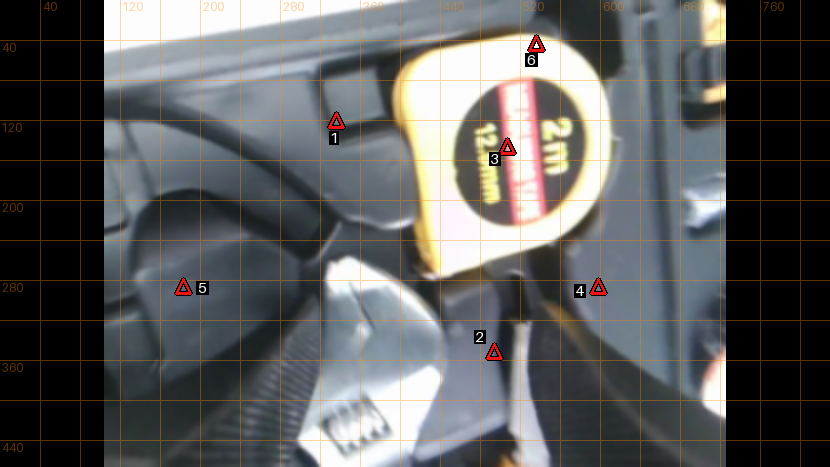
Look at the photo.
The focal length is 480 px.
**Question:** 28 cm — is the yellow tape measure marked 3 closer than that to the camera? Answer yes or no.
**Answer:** yes

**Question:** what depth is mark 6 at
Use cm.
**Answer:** 13.3 cm

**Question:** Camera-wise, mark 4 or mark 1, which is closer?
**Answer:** mark 1

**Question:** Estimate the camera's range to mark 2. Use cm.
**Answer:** 15.6 cm

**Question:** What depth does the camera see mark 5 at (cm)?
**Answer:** 12.3 cm

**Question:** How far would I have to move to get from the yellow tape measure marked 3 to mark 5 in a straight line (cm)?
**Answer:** 9.5 cm

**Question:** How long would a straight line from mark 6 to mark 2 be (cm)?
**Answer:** 9.5 cm

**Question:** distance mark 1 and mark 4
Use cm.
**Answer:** 10.2 cm

